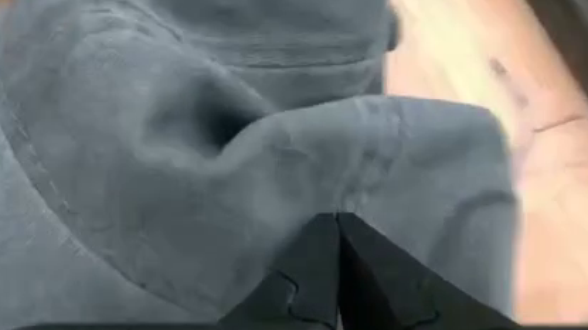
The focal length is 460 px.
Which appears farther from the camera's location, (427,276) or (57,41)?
(57,41)

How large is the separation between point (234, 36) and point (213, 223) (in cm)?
5.7

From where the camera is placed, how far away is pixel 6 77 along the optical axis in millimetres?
112

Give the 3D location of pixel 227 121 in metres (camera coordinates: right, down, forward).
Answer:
(-0.018, -0.012, 0.121)

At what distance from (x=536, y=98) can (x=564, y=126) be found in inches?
0.64

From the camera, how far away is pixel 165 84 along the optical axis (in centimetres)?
11.3

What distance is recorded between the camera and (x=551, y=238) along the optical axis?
175 millimetres

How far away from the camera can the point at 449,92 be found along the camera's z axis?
183 mm

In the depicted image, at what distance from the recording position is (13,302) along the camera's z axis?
0.105 metres

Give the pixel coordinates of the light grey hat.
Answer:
[200,80]

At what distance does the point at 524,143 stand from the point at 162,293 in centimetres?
15.1

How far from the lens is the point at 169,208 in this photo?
107 mm

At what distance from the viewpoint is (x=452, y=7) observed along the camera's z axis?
0.628 ft

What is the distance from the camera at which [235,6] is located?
131 mm

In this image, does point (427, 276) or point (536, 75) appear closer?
point (427, 276)

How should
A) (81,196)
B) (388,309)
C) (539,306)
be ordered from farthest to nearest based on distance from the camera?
(539,306) → (81,196) → (388,309)

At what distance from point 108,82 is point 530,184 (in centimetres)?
15.7

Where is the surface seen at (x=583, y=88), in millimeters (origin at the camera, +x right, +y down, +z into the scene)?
(122, -32, 190)
